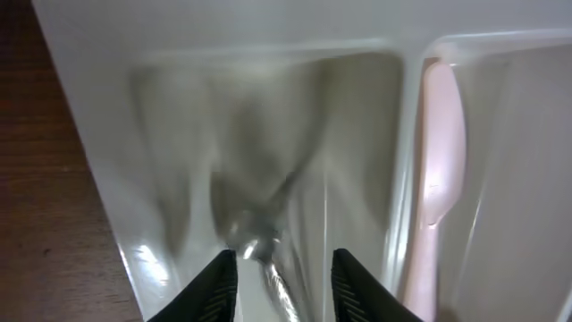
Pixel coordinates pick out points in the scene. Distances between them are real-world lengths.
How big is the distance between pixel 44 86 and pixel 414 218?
7.15 inches

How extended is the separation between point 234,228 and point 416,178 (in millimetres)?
95

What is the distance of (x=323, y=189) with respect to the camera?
14.4cm

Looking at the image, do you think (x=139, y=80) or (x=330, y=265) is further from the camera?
(x=330, y=265)

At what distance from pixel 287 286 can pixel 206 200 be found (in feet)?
0.233

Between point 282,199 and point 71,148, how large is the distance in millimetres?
100

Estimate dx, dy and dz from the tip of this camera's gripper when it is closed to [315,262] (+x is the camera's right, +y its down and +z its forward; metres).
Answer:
(0.016, 0.023, 0.066)

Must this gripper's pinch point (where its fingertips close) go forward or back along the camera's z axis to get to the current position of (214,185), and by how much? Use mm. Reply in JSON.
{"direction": "forward", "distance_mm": 44}

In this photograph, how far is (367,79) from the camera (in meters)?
0.125

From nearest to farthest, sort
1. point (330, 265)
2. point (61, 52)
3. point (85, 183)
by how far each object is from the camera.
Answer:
1. point (61, 52)
2. point (85, 183)
3. point (330, 265)

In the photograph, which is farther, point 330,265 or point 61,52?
point 330,265

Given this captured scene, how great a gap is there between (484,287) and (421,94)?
133mm

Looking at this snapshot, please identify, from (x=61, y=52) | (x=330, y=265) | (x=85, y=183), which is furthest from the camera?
(x=330, y=265)

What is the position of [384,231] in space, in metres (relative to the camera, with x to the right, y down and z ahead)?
(0.052, 0.037, 0.155)

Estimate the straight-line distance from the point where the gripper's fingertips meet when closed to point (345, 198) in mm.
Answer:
62

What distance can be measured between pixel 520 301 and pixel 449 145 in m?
0.126

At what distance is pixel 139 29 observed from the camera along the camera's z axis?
11.2 cm

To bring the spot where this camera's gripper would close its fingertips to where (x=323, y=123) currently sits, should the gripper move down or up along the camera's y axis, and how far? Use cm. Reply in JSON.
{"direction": "up", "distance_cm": 5.1}

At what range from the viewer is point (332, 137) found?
0.134m

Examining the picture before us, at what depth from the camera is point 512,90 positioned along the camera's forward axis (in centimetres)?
12.9

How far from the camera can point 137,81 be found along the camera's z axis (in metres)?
0.121

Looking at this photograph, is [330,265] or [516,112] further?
[330,265]

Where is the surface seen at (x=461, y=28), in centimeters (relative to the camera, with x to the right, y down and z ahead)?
(7.1, -5.5, 11.7)

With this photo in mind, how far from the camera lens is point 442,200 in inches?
5.83

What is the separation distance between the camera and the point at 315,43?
0.387 feet

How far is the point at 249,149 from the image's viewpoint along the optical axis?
0.439 feet

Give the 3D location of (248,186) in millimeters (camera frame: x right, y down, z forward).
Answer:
(-19, 12, 141)
